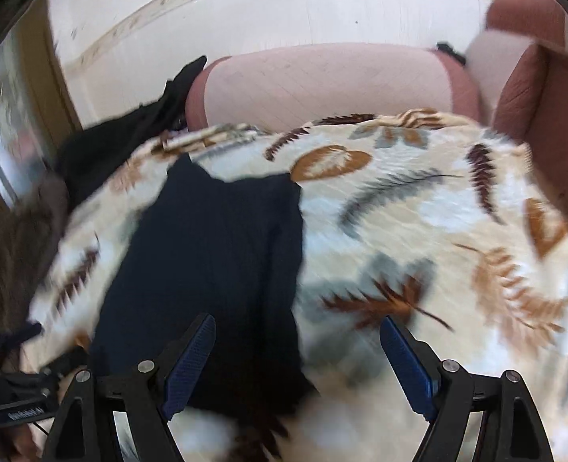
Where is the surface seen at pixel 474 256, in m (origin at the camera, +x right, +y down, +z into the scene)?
(0.215, 0.025, 0.217)

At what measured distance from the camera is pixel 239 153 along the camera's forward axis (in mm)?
486

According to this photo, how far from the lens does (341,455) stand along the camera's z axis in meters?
0.12

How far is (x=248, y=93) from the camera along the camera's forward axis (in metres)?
0.51

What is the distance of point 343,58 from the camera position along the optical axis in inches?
17.79

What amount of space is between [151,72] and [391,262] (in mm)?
977

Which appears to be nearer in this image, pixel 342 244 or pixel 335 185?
pixel 342 244

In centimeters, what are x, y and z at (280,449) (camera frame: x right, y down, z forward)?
(-0.5, 16.6, 13.4)

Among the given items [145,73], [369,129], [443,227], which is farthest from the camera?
[145,73]

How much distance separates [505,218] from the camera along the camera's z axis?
243 mm

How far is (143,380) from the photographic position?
0.197ft

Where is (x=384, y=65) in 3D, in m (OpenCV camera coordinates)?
(0.220, -0.382, 0.433)

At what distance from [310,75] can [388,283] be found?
0.48m

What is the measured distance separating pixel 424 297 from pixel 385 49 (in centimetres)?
57.1

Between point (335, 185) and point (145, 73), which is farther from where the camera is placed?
point (145, 73)

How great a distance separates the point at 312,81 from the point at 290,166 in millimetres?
242

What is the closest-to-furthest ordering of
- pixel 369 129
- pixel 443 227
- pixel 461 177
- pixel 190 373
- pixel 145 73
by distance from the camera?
pixel 190 373
pixel 443 227
pixel 461 177
pixel 369 129
pixel 145 73

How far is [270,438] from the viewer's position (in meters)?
0.14

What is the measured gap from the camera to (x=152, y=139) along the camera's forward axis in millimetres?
557

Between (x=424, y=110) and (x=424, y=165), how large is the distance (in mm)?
181

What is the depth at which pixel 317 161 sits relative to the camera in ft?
1.34

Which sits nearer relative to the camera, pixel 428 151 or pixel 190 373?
pixel 190 373

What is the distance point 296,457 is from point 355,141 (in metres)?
0.48
